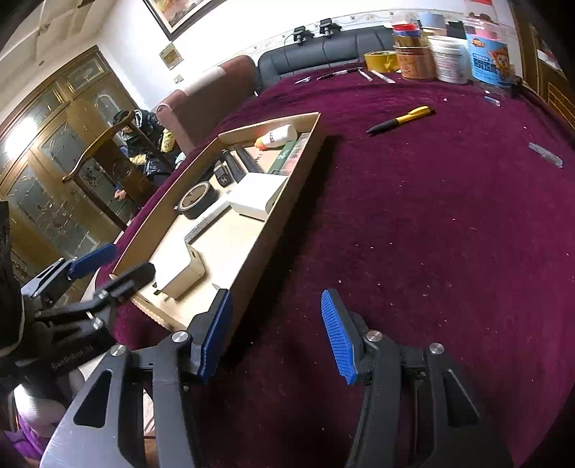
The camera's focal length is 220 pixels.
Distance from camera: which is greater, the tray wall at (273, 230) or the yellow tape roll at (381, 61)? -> The yellow tape roll
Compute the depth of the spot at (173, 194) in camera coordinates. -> Approximately 30.7 centimeters
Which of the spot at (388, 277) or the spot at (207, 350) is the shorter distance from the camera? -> The spot at (207, 350)
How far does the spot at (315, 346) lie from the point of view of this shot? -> Approximately 13.1 centimeters
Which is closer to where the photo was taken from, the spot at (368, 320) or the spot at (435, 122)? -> The spot at (368, 320)
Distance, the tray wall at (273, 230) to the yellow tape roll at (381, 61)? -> Approximately 54.2 centimeters
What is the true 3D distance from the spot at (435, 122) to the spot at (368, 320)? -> Approximately 27.4 centimeters
